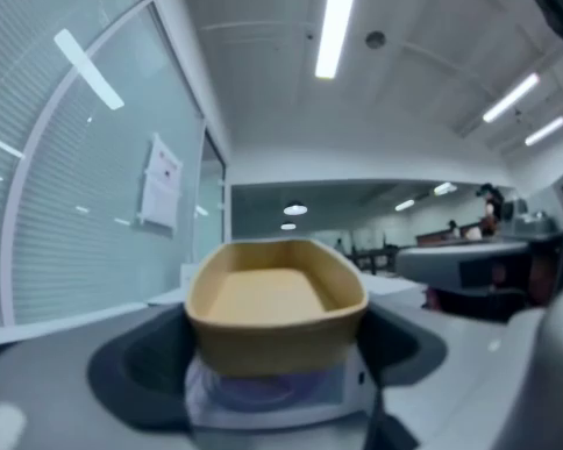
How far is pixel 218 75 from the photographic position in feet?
5.296

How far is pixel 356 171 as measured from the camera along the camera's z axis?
2.514m

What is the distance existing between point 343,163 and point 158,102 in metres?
2.460

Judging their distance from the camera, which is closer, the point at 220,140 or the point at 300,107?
the point at 220,140

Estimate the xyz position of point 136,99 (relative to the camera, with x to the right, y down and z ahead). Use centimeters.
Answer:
(-67.2, -58.0, 55.3)

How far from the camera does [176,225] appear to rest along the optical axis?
981 mm

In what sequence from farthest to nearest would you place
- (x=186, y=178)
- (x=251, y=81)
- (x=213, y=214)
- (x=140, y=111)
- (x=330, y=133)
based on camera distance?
(x=330, y=133)
(x=251, y=81)
(x=213, y=214)
(x=186, y=178)
(x=140, y=111)

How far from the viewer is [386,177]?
2519 millimetres

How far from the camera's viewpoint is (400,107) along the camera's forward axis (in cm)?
267.3

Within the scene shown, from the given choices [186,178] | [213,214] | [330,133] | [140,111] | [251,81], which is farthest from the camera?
[330,133]

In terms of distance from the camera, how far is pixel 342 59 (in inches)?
71.23

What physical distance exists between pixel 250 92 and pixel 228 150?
3.423 ft

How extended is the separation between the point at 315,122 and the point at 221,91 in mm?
1576

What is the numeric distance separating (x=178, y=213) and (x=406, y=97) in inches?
157.57

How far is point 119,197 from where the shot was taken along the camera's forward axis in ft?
1.775

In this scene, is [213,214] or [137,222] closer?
[137,222]

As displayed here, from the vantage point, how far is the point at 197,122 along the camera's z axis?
1259 mm

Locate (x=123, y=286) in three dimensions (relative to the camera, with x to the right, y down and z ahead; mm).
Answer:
(-631, 258, 543)

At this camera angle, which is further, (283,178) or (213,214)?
(283,178)

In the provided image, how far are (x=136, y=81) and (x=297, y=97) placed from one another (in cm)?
261.7

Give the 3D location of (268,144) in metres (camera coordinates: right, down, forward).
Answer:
(-0.202, -1.243, 2.546)

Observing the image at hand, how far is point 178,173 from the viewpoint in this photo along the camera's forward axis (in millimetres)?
998

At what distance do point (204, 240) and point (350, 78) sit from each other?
121.35 inches
